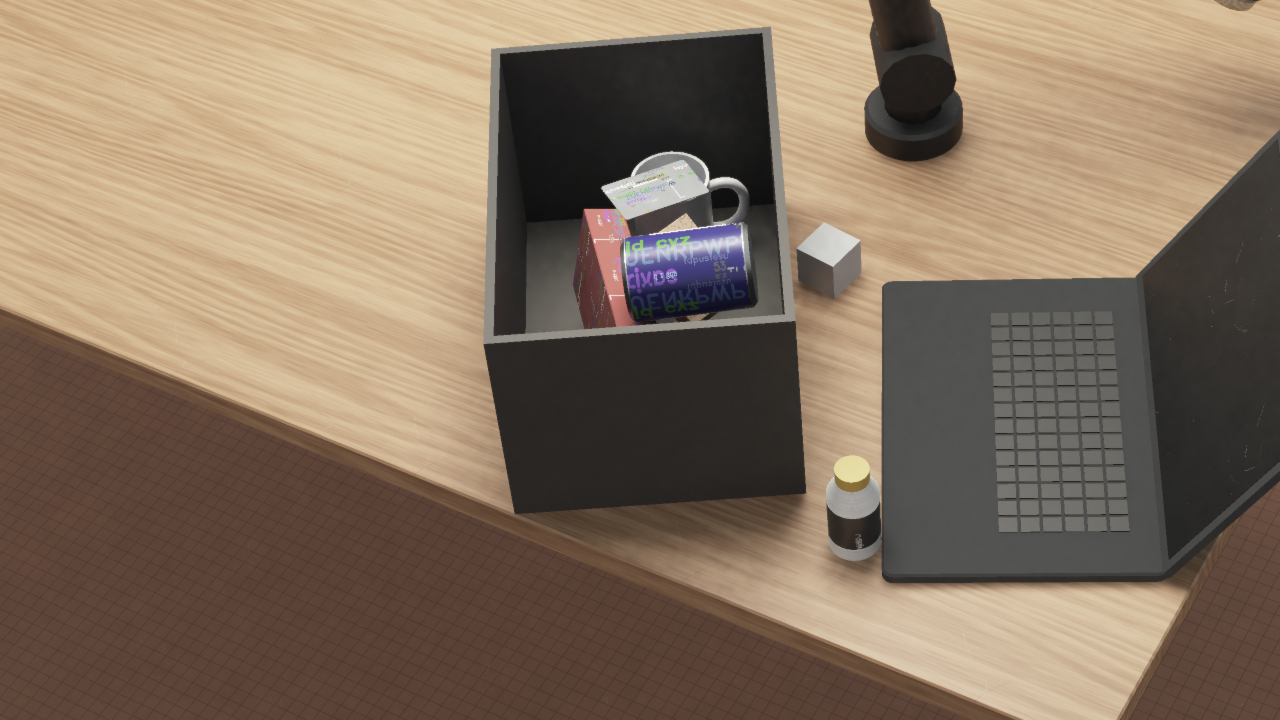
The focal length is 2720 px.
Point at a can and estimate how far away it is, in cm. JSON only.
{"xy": [689, 272], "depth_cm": 230.2}
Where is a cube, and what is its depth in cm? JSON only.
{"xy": [829, 260], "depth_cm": 254.7}
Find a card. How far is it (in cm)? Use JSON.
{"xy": [654, 189], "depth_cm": 250.6}
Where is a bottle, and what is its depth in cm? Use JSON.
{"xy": [853, 510], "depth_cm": 230.6}
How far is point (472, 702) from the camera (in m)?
3.42
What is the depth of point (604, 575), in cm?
354.6
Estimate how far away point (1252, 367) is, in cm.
229.2
